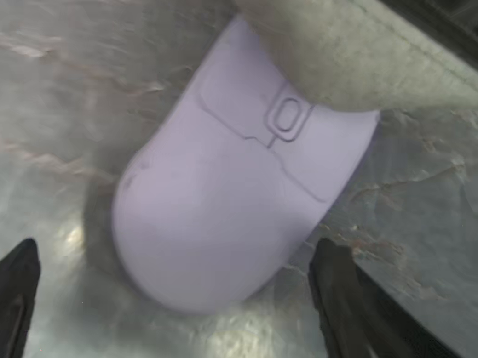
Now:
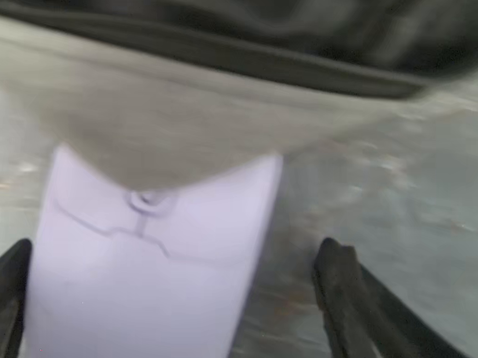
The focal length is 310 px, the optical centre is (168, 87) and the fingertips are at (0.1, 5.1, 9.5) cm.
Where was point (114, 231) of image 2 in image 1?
[250, 138]
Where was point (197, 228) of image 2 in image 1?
[309, 159]
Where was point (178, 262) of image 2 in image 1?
[287, 180]
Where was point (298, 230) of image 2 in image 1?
[370, 192]
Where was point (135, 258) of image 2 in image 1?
[255, 164]
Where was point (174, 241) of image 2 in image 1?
[291, 162]
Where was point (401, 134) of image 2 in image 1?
[468, 140]
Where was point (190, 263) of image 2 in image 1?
[297, 187]
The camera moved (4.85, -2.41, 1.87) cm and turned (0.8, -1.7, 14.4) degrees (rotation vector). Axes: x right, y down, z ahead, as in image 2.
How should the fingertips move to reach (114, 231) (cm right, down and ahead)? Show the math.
Match in image 1: (250, 138)
Lens distortion: small
Without the rotation = (250, 138) rotated by (-0.8, 1.7, -14.4) degrees = (271, 119)
Shift in x = 271 - 114 = 157 px
Pixels from centre = 271 - 168 = 103 px
Depth = (focal length × move right - pixels from centre × move ahead) / shift = (310 × 4.85 - 103 × 1.87) / 157 = (1503.5 - 192.61) / 157 = 1310.89 / 157 = 8.3 cm
Right of the camera ≈ -1.5 cm
Down from the camera ≈ 3.6 cm
Offset = (right, down, depth) - fingertips = (-1.5, 3.6, 8.3) - (0.1, 5.1, 9.5) = (-1.6, -1.5, -1.2) cm
Would closing now pinch that exact spot? no
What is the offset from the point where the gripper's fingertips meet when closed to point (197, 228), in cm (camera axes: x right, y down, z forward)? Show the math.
Match in image 1: (309, 159)
Lens distortion: small
Without the rotation = (309, 159) rotated by (-0.8, 1.7, -14.4) degrees = (335, 125)
Shift in x = 335 - 197 = 138 px
Pixels from centre = 335 - 168 = 167 px
Depth = (focal length × move right - pixels from centre × move ahead) / shift = (310 × 4.85 - 167 × 1.87) / 138 = (1503.5 - 312.29) / 138 = 1191.21 / 138 = 8.6 cm
Right of the camera ≈ 0.8 cm
Down from the camera ≈ 3.7 cm
Offset = (right, down, depth) - fingertips = (0.8, 3.7, 8.6) - (0.1, 5.1, 9.5) = (0.7, -1.4, -0.9) cm
Would closing now pinch that exact spot? maybe
